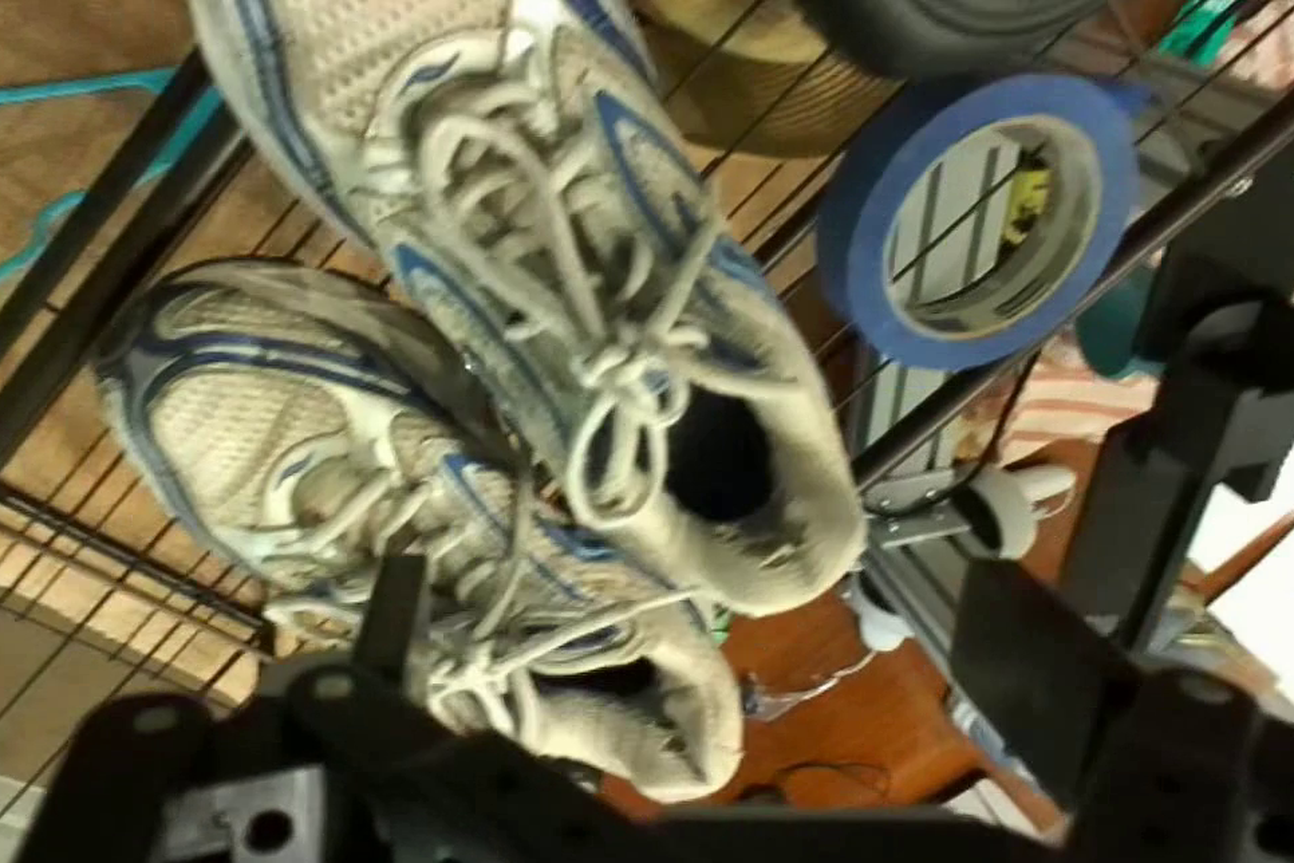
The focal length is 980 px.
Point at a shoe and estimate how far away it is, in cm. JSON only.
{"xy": [458, 118], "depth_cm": 23.9}
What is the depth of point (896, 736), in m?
1.10
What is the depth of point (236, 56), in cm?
24.6
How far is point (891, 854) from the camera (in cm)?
9.1
